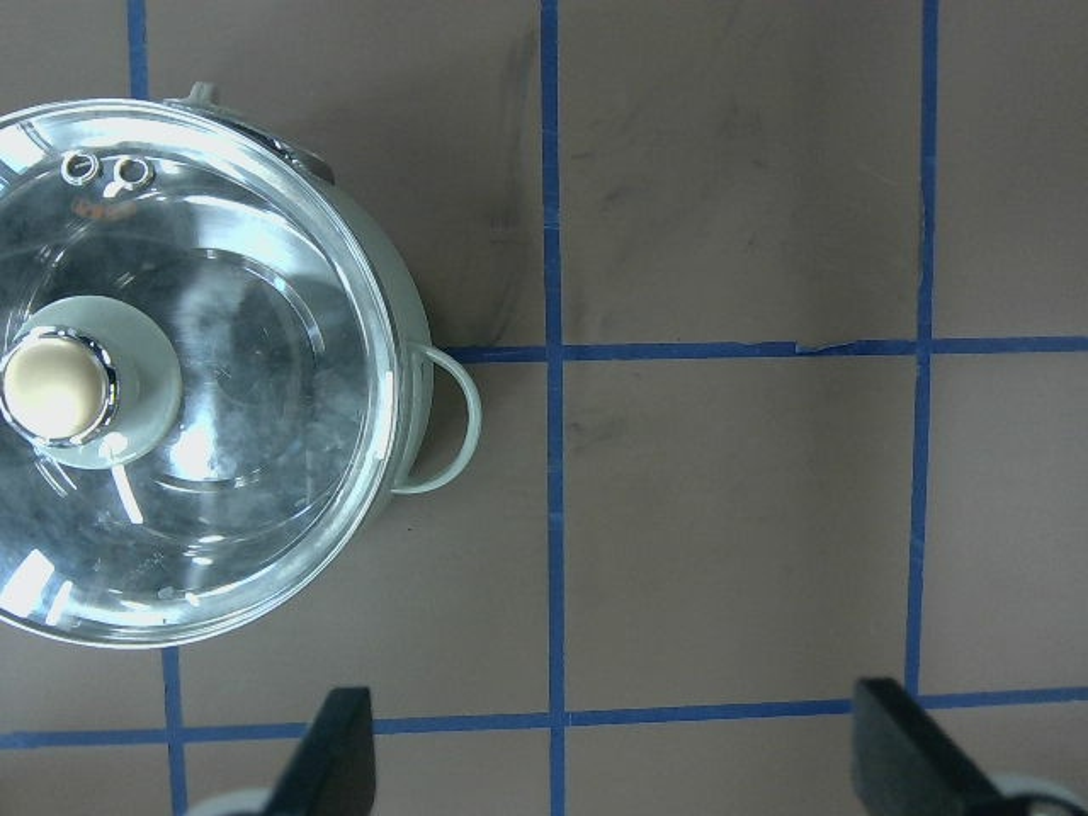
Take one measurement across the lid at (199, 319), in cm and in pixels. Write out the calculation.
Real size ≈ 23.0 cm
Edges: (199, 116), (199, 636)
Size in the image = 636 - 116 = 520 px
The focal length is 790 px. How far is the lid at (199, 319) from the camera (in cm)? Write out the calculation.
Depth = focal length * real size / size in the image = 790 * 23.0 / 520 = 34.9 cm
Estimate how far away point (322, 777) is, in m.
0.113
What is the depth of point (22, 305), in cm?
38.4
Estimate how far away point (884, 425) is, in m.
0.506
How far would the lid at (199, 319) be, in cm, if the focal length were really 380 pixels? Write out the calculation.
Depth = focal length * real size / size in the image = 380 * 23.0 / 520 = 16.8 cm
